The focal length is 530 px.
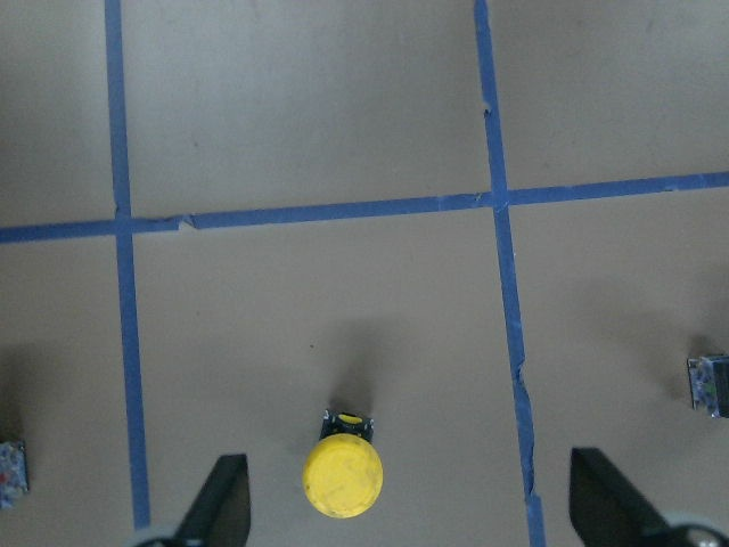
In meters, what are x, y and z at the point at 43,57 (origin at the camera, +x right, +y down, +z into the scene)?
(-0.207, -0.140, 0.339)

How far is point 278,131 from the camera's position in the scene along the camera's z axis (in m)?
0.341

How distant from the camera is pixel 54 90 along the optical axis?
0.338 meters

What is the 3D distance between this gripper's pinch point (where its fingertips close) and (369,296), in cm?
18.1

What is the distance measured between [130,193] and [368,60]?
0.175 m

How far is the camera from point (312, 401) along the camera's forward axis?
331mm

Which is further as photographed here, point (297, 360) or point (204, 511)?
point (297, 360)

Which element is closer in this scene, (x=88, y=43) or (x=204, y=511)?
(x=204, y=511)

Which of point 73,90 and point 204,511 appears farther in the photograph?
point 73,90

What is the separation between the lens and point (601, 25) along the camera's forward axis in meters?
0.351

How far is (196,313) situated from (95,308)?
0.063m

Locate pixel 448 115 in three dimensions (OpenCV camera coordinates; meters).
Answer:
(0.054, -0.104, 0.344)

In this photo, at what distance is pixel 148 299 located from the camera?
13.07 inches

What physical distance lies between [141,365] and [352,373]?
0.431 feet

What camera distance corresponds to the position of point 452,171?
0.342 m

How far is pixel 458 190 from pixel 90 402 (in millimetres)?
266

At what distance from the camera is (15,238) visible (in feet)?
1.091

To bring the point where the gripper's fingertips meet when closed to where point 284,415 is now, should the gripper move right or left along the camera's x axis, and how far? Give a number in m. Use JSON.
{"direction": "left", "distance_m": 0.063}

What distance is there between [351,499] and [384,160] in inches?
7.98

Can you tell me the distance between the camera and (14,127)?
33.6 cm

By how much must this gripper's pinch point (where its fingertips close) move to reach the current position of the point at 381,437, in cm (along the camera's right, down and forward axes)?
(-0.3, 4.3, 16.9)

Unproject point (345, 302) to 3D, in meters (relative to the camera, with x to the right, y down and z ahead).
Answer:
(-0.013, 0.017, 0.335)

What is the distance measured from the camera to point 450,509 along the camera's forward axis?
0.327 m

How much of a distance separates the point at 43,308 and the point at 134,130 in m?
0.126

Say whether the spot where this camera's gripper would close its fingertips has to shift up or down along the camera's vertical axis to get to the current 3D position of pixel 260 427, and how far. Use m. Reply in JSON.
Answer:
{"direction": "down", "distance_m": 0.037}
